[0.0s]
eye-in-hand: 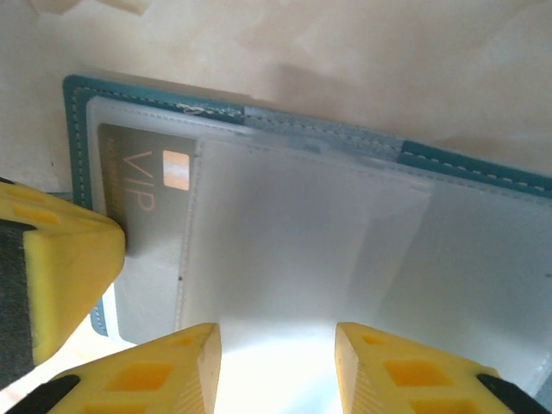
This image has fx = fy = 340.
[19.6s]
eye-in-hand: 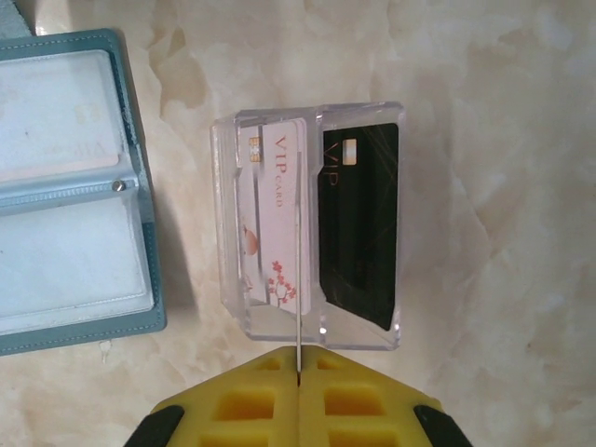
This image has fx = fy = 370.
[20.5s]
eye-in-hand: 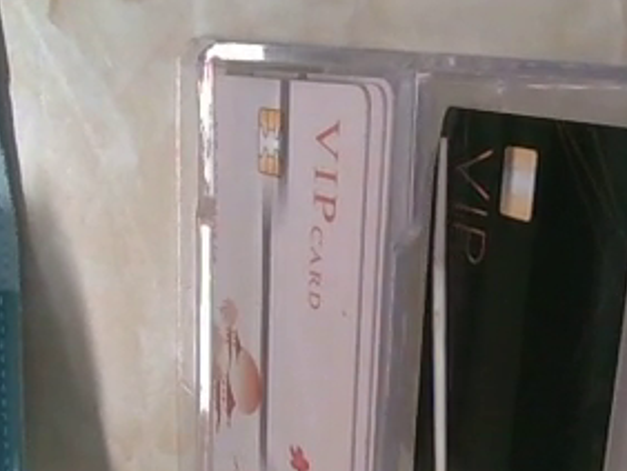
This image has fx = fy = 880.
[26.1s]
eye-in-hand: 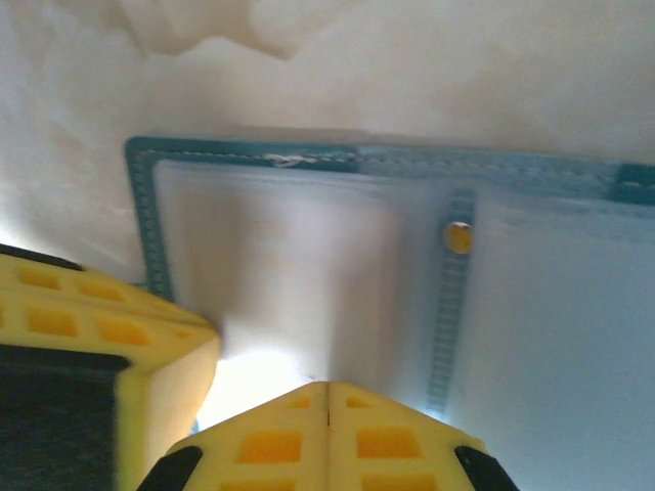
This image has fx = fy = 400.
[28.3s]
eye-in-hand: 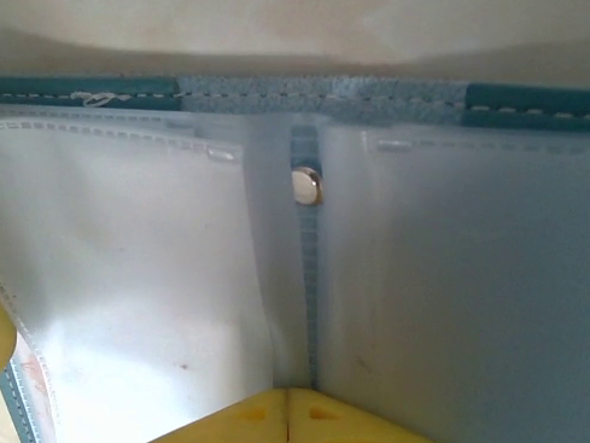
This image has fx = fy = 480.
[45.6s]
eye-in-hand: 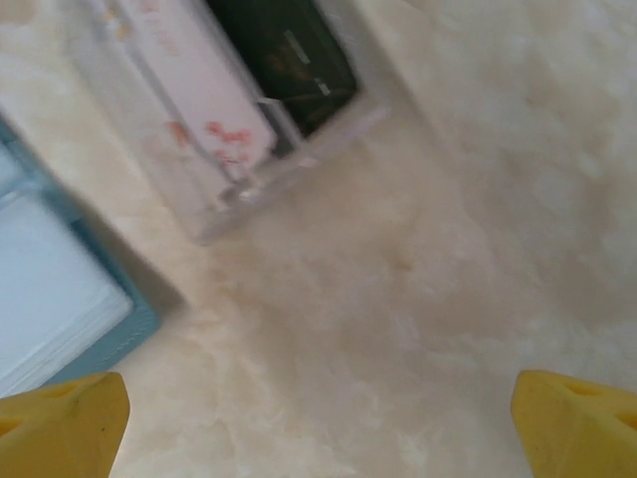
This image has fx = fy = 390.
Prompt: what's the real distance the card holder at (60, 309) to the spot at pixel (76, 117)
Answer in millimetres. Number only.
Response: 84

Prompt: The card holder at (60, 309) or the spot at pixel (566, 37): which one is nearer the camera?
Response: card holder at (60, 309)

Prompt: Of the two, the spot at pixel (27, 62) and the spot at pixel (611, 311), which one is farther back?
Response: spot at pixel (611, 311)

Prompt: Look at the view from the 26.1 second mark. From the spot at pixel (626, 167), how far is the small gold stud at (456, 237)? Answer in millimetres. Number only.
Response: 29

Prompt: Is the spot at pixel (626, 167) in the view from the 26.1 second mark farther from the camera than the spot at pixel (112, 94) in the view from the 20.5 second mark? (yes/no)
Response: no

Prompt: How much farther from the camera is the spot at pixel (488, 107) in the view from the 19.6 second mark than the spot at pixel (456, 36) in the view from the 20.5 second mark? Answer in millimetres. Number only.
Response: 30

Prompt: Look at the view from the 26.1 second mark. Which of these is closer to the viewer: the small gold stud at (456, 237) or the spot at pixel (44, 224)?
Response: small gold stud at (456, 237)

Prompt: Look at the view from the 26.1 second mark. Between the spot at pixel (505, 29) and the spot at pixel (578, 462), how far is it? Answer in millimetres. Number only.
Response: 90

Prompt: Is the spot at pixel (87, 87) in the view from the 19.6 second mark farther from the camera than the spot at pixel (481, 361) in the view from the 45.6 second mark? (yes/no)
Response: no

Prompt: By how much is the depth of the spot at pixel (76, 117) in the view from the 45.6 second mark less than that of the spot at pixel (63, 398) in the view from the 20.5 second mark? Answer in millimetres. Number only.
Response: 32

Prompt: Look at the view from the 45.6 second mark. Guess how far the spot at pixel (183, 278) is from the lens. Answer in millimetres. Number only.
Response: 177

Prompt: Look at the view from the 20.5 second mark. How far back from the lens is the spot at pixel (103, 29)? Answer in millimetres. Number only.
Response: 186

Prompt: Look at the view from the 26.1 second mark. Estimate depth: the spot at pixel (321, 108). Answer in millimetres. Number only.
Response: 79

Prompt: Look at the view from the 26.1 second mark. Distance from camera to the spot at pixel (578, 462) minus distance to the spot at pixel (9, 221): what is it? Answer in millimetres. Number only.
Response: -40

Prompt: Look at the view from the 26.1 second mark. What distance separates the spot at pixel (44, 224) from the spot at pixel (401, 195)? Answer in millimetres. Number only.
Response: 110

